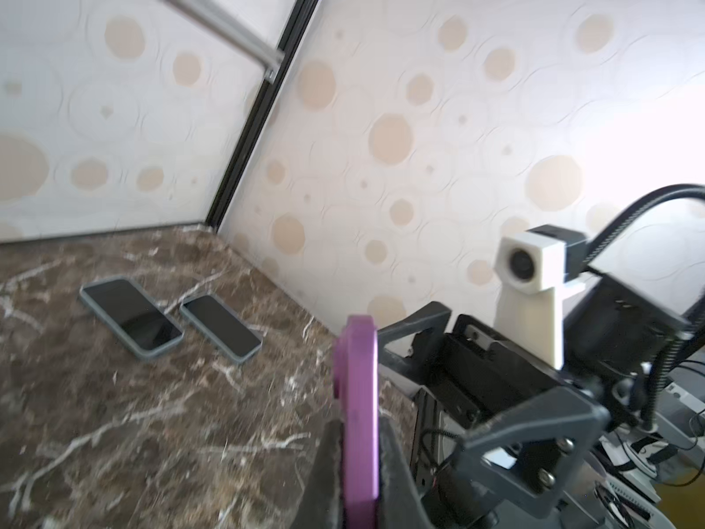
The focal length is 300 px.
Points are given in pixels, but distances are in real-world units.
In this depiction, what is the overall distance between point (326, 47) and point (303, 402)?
71.8 centimetres

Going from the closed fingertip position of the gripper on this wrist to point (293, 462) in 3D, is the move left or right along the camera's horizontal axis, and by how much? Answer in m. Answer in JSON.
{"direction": "left", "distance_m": 0.087}

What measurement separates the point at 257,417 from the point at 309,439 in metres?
0.090

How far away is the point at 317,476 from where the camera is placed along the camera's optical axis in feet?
0.226

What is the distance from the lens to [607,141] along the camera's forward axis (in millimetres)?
557

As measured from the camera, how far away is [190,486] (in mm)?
347

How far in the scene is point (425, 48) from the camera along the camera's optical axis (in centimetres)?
62.3

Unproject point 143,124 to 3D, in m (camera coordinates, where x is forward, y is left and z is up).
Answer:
(0.552, 0.386, 0.242)

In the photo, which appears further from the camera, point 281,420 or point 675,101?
point 675,101

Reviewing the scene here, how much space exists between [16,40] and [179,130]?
0.845 feet

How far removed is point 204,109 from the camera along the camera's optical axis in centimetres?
63.9

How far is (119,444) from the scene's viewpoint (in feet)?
1.118

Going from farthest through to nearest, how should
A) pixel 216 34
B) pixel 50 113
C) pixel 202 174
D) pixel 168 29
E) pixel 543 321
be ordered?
pixel 202 174 > pixel 216 34 > pixel 168 29 > pixel 50 113 > pixel 543 321

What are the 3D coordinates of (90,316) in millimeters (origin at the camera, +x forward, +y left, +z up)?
(435, 380, -71)

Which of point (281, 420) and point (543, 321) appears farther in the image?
point (281, 420)

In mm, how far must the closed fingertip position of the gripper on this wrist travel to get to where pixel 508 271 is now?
157

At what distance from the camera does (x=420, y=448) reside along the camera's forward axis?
23.44 inches

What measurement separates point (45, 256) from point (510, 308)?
2.115ft

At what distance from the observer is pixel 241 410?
1.483ft

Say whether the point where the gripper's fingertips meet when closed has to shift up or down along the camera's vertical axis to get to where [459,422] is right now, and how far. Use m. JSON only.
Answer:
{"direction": "down", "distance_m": 0.060}

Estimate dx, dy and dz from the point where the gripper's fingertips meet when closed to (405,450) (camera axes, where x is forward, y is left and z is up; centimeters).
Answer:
(48.0, -10.3, -28.7)

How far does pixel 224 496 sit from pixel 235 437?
0.069 meters

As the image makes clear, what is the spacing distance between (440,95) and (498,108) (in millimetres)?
121

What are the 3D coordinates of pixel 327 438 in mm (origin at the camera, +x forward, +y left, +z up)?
(82, 7, -45)

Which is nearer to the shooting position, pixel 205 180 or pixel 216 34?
pixel 216 34

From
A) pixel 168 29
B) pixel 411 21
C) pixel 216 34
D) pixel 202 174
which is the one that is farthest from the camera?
pixel 202 174

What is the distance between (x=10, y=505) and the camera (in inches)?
10.45
